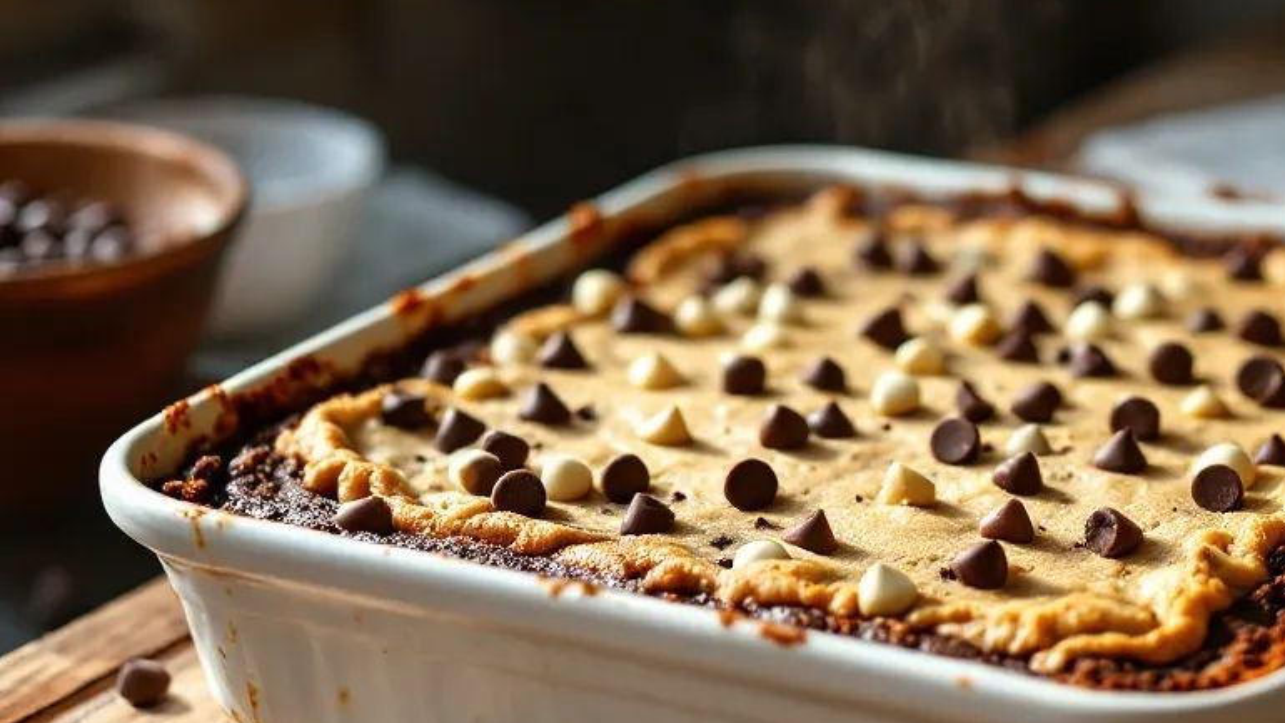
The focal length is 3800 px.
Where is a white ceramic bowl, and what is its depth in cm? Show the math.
Position in the image: (284, 197)
Opposite edges: (271, 102), (294, 321)
Apparent size = √((294 - 271)² + (321 - 102)²) = 220 px
Actual size ≈ 5.8 cm
Depth = focal length × actual size / apparent size = 3800 × 5.8 / 220 = 100.2 cm
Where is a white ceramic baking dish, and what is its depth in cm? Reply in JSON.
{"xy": [843, 700], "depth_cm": 67.5}
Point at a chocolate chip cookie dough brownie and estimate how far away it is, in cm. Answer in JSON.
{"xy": [957, 434], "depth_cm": 78.3}
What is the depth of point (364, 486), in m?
0.755
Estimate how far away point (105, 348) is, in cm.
86.5
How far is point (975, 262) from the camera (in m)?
0.903
